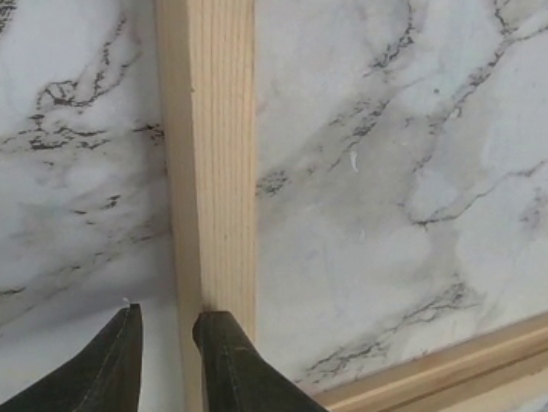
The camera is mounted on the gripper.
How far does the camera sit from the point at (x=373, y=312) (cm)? ~20.6 centimeters
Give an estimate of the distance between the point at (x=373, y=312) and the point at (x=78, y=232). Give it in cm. ~10.7 centimeters
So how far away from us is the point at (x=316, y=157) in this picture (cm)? ~17.0 centimeters
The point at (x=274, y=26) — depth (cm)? ~14.9 centimeters
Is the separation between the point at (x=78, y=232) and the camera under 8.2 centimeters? nope
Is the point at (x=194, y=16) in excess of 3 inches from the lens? yep
